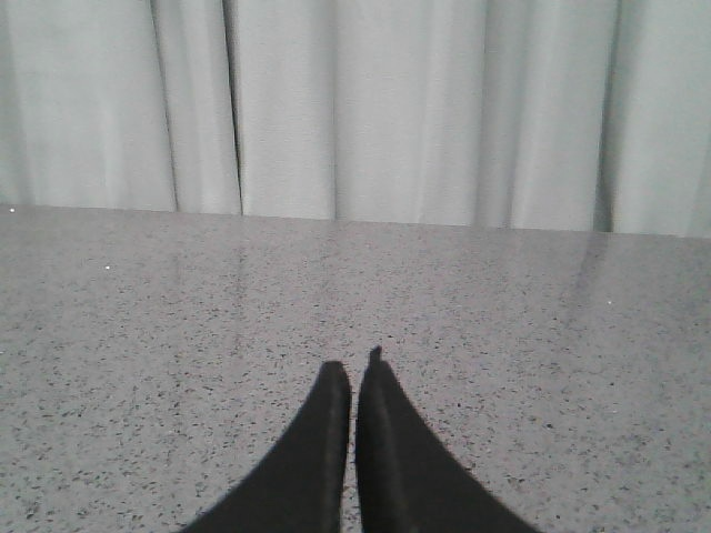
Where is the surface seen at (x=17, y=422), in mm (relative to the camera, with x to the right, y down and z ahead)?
(-165, 87, 269)

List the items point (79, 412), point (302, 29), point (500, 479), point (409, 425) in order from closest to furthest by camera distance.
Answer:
1. point (409, 425)
2. point (500, 479)
3. point (79, 412)
4. point (302, 29)

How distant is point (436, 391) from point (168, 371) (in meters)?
0.153

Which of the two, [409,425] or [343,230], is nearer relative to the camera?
[409,425]

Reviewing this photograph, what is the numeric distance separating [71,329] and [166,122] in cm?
31.0

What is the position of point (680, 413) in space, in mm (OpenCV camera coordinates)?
(174, 91, 297)

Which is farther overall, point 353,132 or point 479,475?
point 353,132

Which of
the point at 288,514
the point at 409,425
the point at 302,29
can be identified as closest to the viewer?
the point at 288,514

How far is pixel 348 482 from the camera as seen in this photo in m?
0.094

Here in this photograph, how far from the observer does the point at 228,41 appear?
1.880 feet

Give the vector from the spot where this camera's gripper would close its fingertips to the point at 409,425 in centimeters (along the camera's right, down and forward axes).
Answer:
(0.9, -0.5, -3.0)

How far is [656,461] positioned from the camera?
0.260 m

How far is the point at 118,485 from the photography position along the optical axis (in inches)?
9.13

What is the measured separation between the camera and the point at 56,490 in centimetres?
22.8

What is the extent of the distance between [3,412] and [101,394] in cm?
4.5

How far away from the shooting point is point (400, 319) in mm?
390

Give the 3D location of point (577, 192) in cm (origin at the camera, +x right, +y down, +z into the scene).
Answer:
(24.7, -5.8, 61.5)

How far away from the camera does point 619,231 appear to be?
2.060ft

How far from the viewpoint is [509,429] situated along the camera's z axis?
0.911ft

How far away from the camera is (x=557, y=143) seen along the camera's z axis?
59.3 cm

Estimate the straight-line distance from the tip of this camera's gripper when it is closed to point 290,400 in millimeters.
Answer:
187

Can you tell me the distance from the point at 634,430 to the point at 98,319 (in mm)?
333

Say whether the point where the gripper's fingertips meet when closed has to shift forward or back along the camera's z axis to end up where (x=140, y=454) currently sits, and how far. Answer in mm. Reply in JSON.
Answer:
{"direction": "forward", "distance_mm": 134}

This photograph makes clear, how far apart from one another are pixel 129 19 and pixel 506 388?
0.502m

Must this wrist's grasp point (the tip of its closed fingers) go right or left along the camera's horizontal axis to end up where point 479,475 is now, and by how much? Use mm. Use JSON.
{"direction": "right", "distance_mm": 55}

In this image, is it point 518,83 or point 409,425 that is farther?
point 518,83
